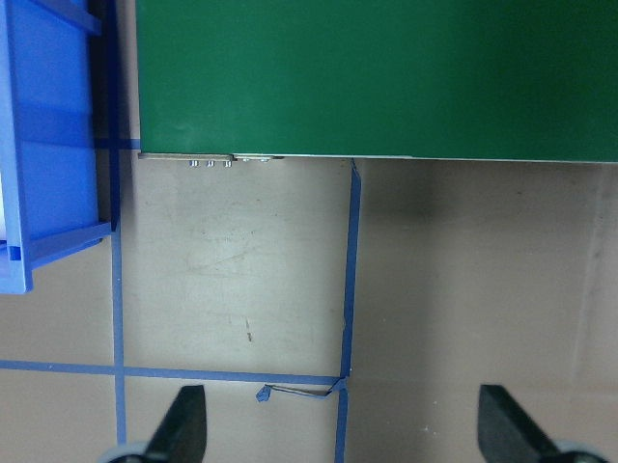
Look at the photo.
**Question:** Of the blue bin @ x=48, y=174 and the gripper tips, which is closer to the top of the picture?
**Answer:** the blue bin @ x=48, y=174

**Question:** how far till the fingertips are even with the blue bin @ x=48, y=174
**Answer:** 20.9 cm

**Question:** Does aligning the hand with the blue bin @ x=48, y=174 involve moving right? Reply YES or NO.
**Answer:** NO

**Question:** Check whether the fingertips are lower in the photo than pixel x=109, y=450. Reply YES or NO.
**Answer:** NO

